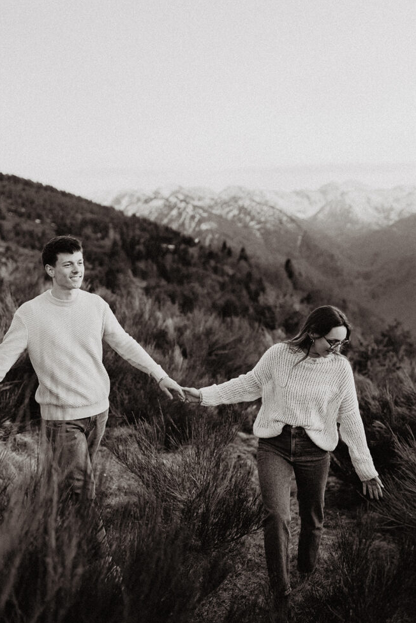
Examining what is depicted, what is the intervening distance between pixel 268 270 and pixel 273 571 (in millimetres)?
25824

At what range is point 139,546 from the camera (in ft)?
6.30

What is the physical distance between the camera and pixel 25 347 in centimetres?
254

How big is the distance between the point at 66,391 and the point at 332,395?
5.07 feet

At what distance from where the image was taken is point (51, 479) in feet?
5.82

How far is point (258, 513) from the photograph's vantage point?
3.01 m

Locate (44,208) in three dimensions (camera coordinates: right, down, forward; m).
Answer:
(-8.31, -5.21, 23.66)

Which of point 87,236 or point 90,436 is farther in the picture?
point 87,236

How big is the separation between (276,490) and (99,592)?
4.00 feet

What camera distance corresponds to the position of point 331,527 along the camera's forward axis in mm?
3640

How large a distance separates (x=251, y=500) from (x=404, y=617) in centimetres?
127

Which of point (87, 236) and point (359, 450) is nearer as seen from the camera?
point (359, 450)

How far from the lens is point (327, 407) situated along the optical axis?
2807mm

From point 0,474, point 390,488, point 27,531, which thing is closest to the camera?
point 27,531

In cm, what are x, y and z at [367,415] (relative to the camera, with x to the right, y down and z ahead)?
(171, 112, 496)

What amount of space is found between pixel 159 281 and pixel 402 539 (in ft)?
36.5

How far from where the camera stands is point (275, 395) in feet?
9.17

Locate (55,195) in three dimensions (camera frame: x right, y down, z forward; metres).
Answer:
(-10.32, -7.84, 31.49)

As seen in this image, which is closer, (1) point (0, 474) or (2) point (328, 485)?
(1) point (0, 474)

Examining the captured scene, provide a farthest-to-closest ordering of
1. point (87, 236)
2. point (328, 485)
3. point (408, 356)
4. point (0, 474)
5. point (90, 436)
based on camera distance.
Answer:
point (87, 236), point (408, 356), point (328, 485), point (90, 436), point (0, 474)

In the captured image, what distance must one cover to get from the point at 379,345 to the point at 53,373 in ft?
33.2

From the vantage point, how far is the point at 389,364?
8267 mm

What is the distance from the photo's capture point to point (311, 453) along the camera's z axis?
8.88 feet
